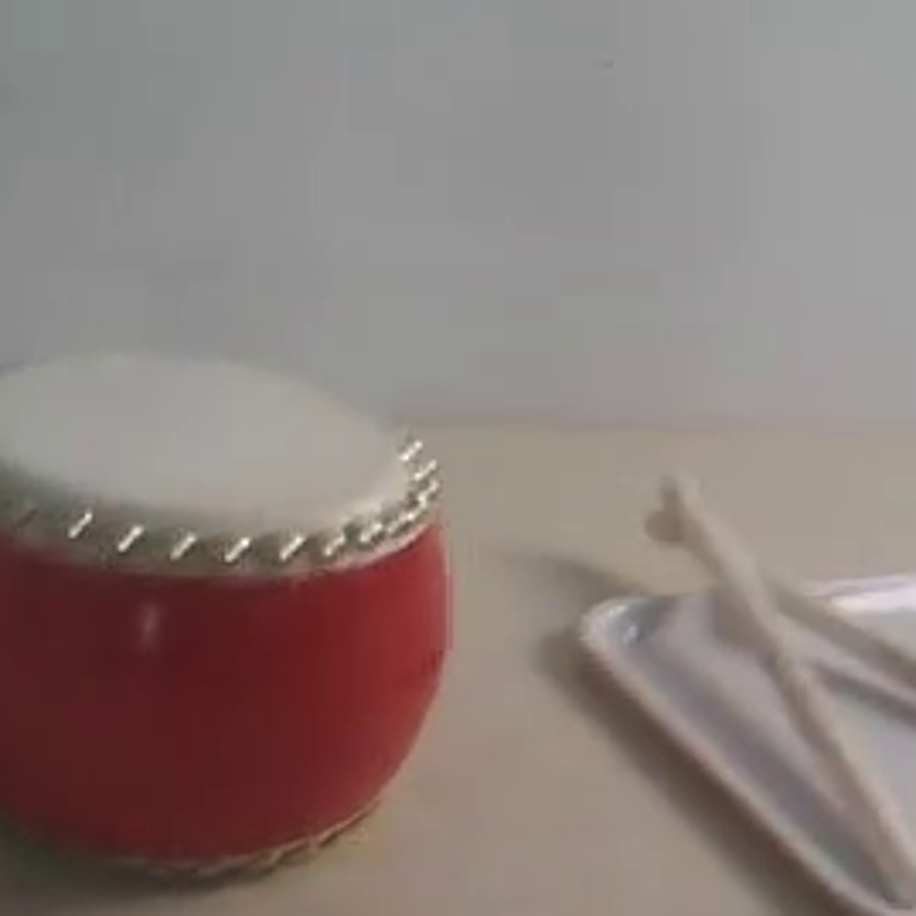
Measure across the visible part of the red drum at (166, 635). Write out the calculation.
True size: about 13.5 cm
Edges: (147, 863), (190, 361)
Apparent size = sqrt((190 - 147)^2 + (863 - 361)^2) = 504 px
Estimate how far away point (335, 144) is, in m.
0.658
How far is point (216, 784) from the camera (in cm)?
40.3
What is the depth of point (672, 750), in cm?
53.4
